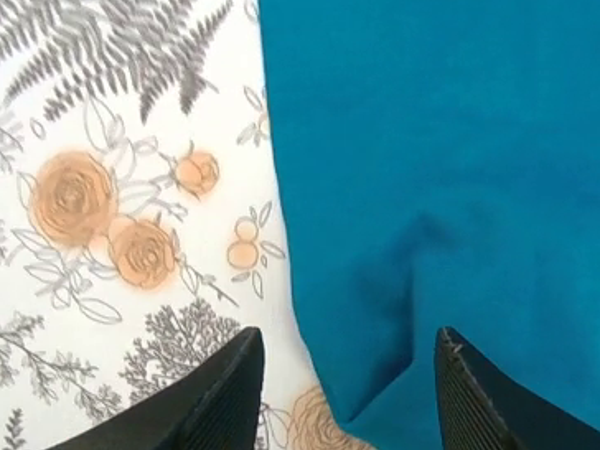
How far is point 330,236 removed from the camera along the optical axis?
0.244m

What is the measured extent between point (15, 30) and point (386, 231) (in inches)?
7.39

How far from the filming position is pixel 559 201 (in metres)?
0.222

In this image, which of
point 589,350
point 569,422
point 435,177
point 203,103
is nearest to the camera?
point 569,422

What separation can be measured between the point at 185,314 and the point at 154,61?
10.5 centimetres

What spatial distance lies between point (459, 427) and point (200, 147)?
0.592ft

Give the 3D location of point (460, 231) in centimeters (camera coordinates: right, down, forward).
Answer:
(5.8, 0.2, 22.9)

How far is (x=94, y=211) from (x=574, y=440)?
0.233m

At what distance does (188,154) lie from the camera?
267 millimetres

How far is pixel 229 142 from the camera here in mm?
263

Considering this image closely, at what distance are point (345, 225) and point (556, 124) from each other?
84 millimetres

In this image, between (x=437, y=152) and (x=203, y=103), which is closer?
(x=437, y=152)

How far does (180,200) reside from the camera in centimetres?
26.6

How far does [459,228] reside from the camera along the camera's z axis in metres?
0.230

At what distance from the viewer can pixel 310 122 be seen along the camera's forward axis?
25.1 centimetres

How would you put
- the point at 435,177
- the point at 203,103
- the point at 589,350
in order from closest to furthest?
1. the point at 589,350
2. the point at 435,177
3. the point at 203,103

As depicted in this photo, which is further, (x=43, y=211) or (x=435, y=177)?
(x=43, y=211)

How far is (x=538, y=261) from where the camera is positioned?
0.222m

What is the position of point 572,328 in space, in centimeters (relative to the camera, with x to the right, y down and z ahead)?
(9.4, 3.6, 21.4)

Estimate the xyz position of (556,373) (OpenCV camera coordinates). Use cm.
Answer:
(8.8, 5.1, 21.4)

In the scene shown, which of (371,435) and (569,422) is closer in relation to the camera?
(569,422)

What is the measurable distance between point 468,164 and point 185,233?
0.114 metres

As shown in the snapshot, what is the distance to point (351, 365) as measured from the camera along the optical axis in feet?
0.769
